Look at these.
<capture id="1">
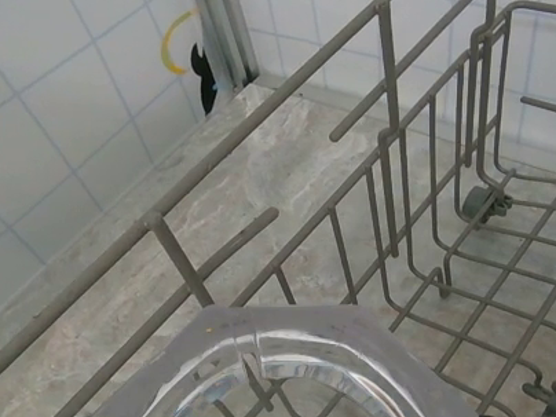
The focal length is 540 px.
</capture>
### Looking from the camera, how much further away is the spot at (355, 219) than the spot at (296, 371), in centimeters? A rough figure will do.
about 35 cm

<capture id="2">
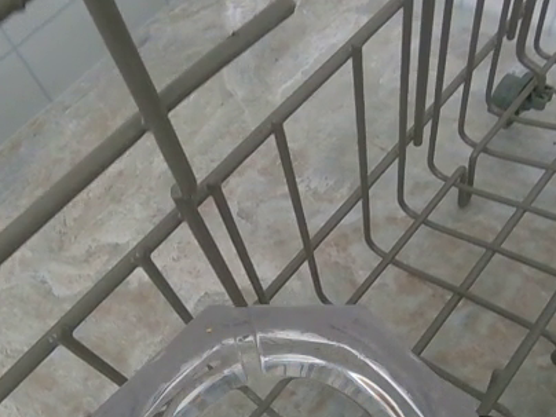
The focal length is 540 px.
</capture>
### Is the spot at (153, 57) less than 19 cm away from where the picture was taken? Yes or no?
no

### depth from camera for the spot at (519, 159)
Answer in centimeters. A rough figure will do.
about 30 cm

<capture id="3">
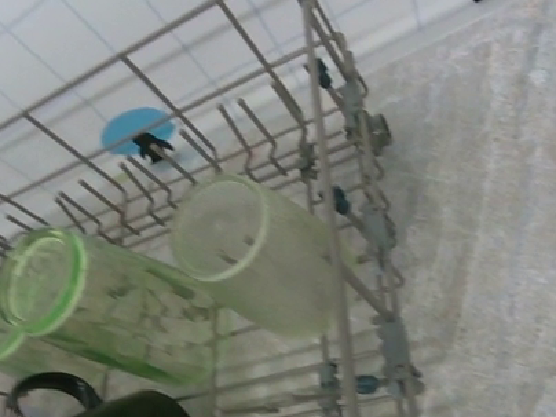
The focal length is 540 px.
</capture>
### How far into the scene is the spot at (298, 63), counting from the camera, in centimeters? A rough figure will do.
about 55 cm

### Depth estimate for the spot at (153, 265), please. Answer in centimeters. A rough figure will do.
about 34 cm

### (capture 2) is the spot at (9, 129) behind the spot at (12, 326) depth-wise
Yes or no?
yes

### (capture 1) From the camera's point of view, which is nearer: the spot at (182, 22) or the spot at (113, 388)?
the spot at (113, 388)

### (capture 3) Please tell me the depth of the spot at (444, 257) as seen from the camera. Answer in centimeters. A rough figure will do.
about 38 cm

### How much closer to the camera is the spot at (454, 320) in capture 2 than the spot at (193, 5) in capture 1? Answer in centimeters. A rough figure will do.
32 cm

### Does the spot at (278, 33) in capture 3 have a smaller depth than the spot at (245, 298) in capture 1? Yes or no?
no

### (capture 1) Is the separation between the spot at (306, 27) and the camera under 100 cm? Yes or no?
yes

